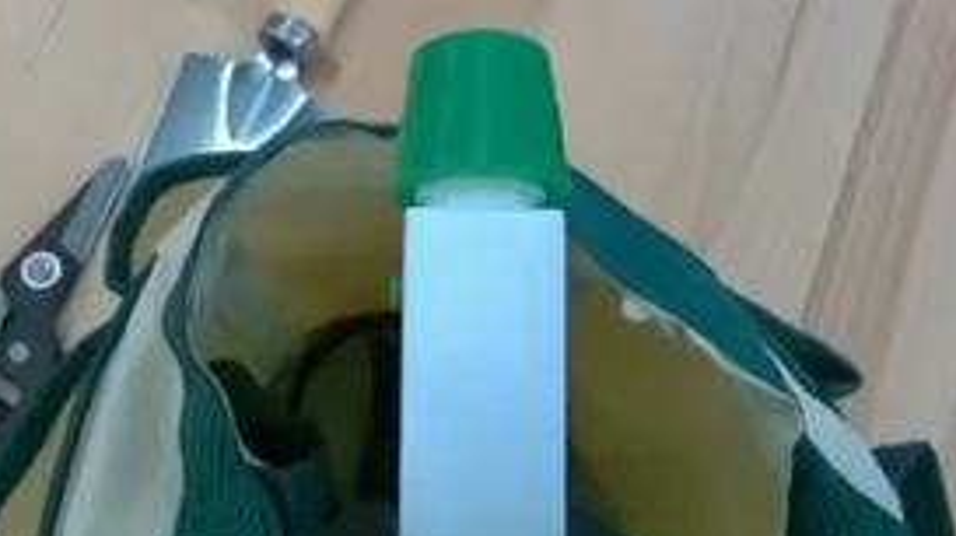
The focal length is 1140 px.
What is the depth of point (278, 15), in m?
0.30
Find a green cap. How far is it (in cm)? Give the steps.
Position in the image: (481, 124)
Opposite edges: (404, 119), (558, 119)
Size in pixels = 558 − 404 = 154 px
Physical size ≈ 1.4 cm
Depth = focal length × physical size ÷ size in pixels = 1140 × 1.4 ÷ 154 = 10.4 cm
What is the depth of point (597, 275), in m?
0.15
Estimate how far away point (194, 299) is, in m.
0.15
